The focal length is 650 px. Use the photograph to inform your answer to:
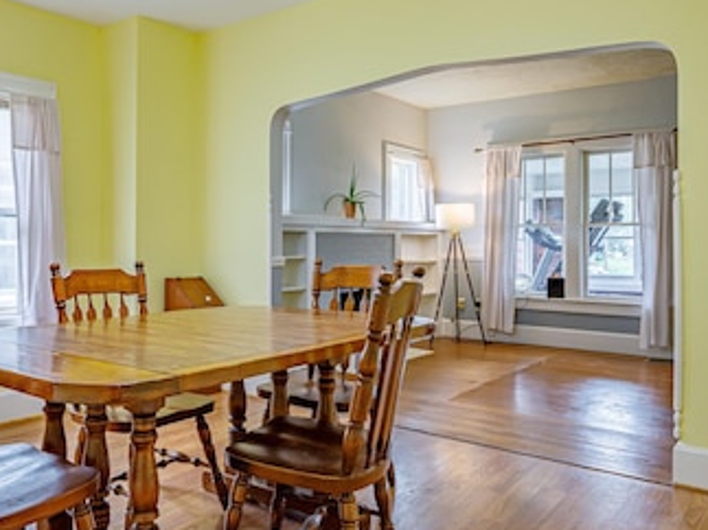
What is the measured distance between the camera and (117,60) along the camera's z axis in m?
4.44

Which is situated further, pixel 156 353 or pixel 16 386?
pixel 156 353

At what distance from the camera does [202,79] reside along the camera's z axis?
15.8ft

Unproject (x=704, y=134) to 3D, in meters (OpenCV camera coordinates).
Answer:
(1.48, -0.58, 3.15)

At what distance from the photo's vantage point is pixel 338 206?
6526mm

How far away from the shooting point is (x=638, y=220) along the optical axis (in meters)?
6.74

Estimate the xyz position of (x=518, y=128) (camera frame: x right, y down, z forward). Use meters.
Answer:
(1.69, -1.49, 7.32)

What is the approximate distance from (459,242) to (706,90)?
15.1 ft

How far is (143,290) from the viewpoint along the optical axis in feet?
9.17

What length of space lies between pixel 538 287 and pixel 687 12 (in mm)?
4461

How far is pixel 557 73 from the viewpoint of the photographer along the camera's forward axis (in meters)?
6.32

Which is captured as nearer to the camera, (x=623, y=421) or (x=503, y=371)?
(x=623, y=421)

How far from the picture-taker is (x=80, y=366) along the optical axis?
61.7 inches

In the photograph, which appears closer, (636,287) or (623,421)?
(623,421)

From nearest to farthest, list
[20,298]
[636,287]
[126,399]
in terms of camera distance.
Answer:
[126,399]
[20,298]
[636,287]

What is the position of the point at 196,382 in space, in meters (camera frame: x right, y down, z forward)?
(-0.39, 0.28, 1.54)

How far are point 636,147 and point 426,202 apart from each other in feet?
7.06

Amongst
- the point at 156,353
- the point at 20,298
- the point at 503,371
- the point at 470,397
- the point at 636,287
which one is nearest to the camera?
the point at 156,353

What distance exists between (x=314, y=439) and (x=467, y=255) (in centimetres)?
578

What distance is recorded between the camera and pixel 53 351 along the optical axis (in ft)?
5.75

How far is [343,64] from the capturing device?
4.14 m

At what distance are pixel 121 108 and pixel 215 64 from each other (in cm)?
81

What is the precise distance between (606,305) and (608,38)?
4066 millimetres
